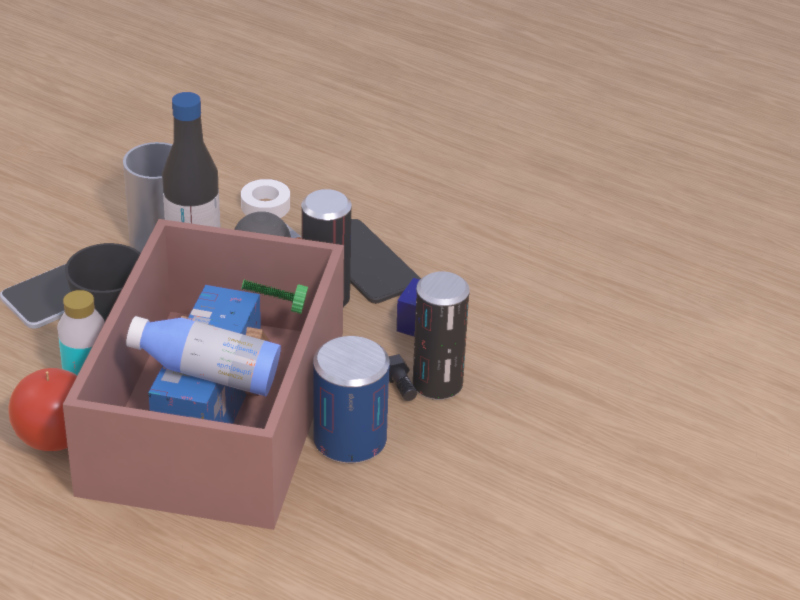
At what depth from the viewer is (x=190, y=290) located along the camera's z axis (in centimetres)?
194.2

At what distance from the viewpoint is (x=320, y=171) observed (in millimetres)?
2190

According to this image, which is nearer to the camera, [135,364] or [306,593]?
[306,593]

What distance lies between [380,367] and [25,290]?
46.6 cm

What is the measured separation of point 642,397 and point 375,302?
1.036ft

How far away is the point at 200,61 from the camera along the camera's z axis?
7.809 ft

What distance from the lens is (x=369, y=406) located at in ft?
5.733

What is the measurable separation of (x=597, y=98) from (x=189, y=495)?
0.893 metres

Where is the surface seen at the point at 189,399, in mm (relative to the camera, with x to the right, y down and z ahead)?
(-201, 95, 1718)

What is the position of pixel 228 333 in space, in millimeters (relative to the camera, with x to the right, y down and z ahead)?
(-164, 32, 1726)

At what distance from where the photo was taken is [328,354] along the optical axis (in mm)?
1754

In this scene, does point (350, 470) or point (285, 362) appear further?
point (285, 362)

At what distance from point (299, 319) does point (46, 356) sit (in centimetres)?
27.1

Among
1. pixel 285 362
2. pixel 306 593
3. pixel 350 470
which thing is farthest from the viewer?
pixel 285 362

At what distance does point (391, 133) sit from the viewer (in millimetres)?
2259

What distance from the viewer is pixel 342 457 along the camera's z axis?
5.853ft

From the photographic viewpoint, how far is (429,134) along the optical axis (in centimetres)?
226.0

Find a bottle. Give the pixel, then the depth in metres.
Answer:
(208, 352), 1.711 metres
